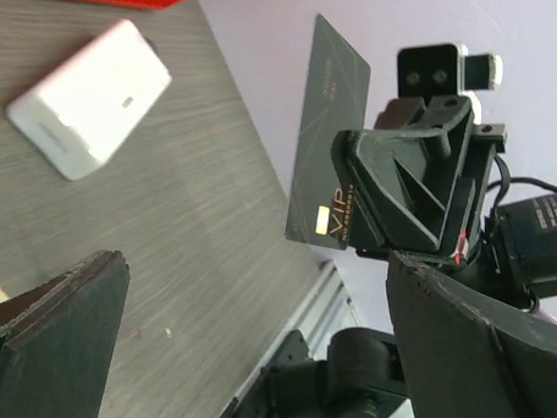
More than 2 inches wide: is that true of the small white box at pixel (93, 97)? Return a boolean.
true
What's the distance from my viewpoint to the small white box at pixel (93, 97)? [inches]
15.0 inches
